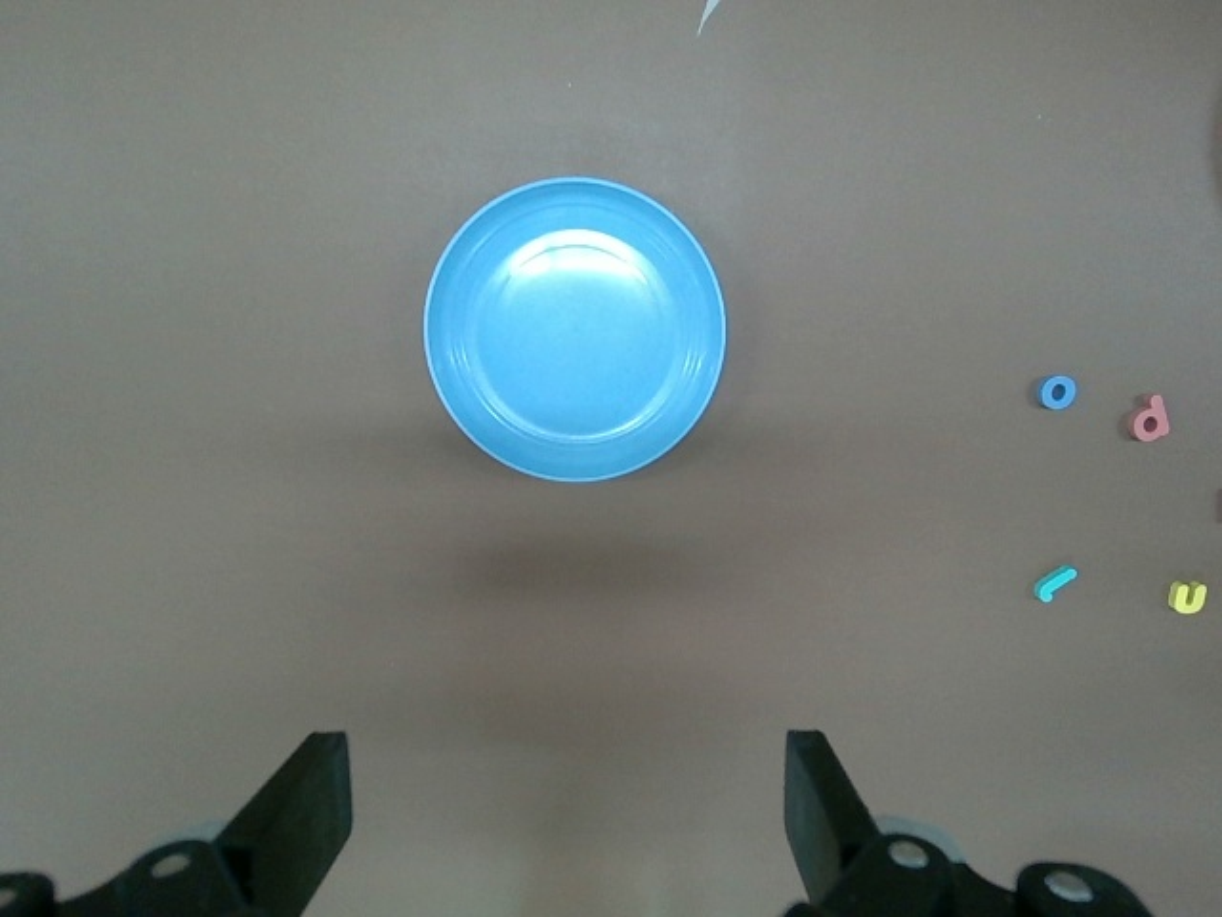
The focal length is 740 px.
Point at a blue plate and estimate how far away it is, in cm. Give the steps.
Pixel: (575, 314)
Edge pixels: (574, 178), (574, 480)
Apparent size = 480 - 178 = 302 px
Real size: about 19.6 cm
Depth = focal length * real size / apparent size = 740 * 19.6 / 302 = 48.0 cm
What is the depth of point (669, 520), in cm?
54.1
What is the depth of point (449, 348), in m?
0.49
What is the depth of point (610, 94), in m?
0.47
